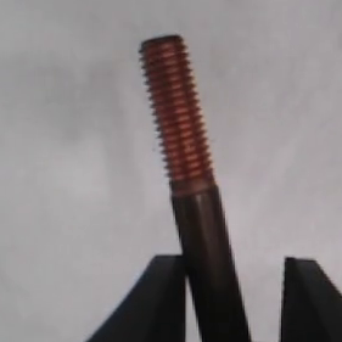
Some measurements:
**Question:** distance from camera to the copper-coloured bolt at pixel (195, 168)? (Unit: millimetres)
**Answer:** 106 mm

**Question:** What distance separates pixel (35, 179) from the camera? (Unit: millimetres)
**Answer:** 199 mm

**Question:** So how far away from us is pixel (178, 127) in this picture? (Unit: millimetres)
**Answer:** 105 mm

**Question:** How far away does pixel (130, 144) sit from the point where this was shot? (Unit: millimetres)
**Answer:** 193 mm

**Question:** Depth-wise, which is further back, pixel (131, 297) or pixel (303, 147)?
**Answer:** pixel (303, 147)

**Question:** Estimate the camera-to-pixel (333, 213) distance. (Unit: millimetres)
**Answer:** 191 mm

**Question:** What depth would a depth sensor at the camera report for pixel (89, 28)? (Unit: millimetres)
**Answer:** 186 mm

